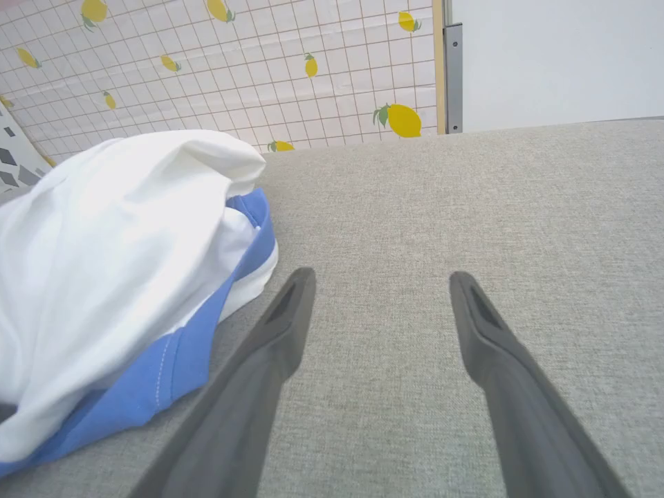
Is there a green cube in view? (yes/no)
no
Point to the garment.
(99,276)
